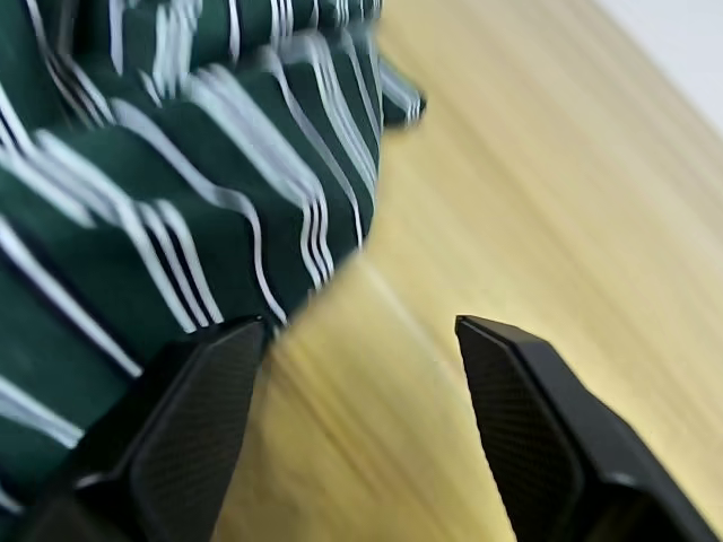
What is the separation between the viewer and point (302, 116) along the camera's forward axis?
14.4 centimetres

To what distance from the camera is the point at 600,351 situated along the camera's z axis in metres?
0.17

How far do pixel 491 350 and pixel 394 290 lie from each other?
6.2cm

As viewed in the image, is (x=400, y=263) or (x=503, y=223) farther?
(x=503, y=223)

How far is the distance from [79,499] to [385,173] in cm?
15.0

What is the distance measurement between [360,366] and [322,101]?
11.8 centimetres

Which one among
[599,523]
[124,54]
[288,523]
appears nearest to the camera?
[599,523]

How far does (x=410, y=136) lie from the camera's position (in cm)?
18.1

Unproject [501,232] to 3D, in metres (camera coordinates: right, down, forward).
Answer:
(0.074, -0.033, 0.182)

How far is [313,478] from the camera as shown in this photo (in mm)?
104

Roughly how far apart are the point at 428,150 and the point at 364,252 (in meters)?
0.08

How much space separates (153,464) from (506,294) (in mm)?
152

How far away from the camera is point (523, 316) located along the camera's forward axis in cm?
16.2

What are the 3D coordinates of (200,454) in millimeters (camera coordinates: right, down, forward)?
(-31, 31, 66)

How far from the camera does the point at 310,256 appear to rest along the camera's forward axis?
127 millimetres

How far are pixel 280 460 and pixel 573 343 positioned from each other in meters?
0.14

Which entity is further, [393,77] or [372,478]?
[393,77]

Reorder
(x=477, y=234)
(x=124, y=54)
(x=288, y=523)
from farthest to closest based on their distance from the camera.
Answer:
1. (x=477, y=234)
2. (x=124, y=54)
3. (x=288, y=523)

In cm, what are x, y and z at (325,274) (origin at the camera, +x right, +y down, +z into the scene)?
(-1.4, -0.7, 12.9)

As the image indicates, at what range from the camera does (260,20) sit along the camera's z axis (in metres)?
0.15

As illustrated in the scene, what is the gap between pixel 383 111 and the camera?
177mm

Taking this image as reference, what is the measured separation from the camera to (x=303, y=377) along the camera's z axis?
0.367ft

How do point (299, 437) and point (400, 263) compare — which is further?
point (400, 263)
